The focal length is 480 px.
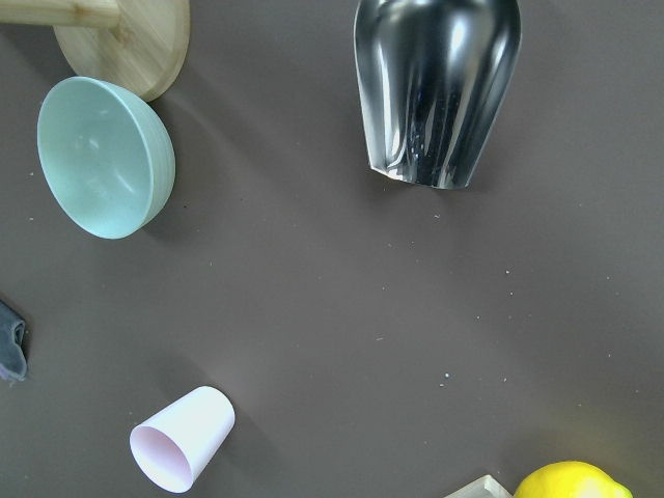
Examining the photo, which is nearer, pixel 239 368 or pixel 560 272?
pixel 560 272

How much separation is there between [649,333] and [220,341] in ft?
1.205

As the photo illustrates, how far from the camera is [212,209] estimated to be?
1.425 feet

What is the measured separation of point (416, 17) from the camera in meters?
0.281

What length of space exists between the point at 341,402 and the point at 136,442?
0.662 feet

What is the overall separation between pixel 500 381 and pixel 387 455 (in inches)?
5.47

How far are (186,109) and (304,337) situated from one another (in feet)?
0.741

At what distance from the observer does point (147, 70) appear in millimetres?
401

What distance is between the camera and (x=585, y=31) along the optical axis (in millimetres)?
275

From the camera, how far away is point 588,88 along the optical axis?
283 mm

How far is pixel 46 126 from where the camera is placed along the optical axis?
0.414 meters

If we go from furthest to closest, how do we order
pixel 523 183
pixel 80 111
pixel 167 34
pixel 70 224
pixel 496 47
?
pixel 70 224 > pixel 80 111 > pixel 167 34 > pixel 523 183 > pixel 496 47

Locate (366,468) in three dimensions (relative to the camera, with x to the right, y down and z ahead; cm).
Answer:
(3.2, 21.0, 45.6)

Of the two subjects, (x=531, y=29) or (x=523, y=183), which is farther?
(x=523, y=183)

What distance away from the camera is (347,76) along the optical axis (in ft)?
1.124

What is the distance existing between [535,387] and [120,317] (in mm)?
435

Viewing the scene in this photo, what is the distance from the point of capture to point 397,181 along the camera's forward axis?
1.152 ft

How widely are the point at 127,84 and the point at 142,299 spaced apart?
0.731ft

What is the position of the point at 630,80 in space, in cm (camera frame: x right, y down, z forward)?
(17.0, -9.6, 27.3)

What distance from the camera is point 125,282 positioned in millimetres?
520

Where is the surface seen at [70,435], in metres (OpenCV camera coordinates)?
(-0.375, 0.268, 0.682)

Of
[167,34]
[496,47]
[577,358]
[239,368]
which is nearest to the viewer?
[496,47]

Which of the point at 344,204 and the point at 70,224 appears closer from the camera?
the point at 344,204
